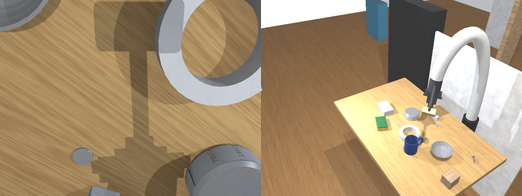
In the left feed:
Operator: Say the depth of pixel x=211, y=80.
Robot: I'd estimate 21.3 centimeters.
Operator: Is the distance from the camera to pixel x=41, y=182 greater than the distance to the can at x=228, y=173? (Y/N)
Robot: Y
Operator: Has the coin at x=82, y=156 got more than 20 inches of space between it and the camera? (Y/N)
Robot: N
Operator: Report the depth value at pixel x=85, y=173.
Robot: Roughly 25.9 centimeters.
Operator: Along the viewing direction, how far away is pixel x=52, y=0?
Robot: Depth: 19.2 centimeters.
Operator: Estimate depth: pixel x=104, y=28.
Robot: I'd estimate 20.1 centimeters.
